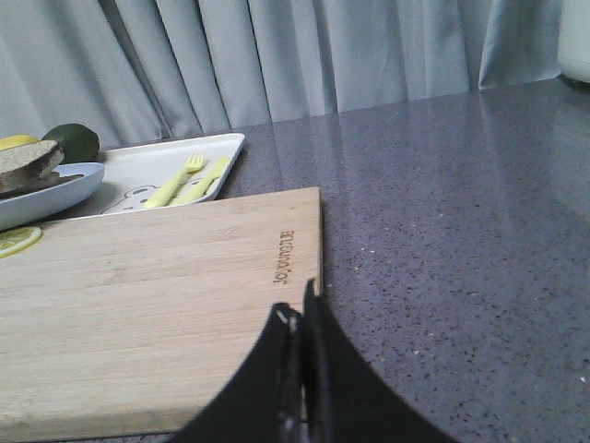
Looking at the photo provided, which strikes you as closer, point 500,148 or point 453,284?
point 453,284

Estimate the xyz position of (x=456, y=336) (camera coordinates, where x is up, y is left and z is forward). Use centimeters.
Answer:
(-6.4, -8.4, 23.3)

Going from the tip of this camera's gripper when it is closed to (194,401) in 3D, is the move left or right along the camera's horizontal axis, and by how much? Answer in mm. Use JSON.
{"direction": "left", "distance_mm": 46}

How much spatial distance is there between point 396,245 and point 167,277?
0.162 metres

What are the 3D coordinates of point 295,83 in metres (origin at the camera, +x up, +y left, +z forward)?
(0.209, -0.005, 0.746)

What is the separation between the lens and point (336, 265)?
1.032 ft

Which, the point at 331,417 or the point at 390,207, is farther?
the point at 390,207

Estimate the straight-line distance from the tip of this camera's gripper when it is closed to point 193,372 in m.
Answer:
0.121

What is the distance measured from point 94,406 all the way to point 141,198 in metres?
0.321

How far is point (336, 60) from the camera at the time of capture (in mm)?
715

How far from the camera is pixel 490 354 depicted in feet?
0.716

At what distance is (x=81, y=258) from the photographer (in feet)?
1.160

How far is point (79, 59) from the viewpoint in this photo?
73.8cm

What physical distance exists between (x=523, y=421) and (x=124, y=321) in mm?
208

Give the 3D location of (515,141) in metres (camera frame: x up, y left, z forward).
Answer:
(0.073, -0.238, 0.487)

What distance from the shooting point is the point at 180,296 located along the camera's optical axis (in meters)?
0.279

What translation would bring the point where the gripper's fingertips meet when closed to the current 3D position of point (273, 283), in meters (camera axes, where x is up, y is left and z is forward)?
(-0.012, 0.014, 0.158)

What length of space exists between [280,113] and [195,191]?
32.1cm

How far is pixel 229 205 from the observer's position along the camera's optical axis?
1.326ft

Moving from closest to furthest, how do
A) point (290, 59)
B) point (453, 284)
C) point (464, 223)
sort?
point (453, 284), point (464, 223), point (290, 59)

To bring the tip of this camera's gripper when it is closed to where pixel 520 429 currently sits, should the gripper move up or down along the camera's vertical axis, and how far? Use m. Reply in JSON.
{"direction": "down", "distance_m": 0.054}

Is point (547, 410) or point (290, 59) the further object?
point (290, 59)

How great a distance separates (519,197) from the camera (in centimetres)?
36.4

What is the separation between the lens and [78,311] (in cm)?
28.4

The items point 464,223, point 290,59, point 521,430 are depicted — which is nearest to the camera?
point 521,430

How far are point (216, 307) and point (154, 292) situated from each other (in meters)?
0.052

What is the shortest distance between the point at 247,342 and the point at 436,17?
0.618m
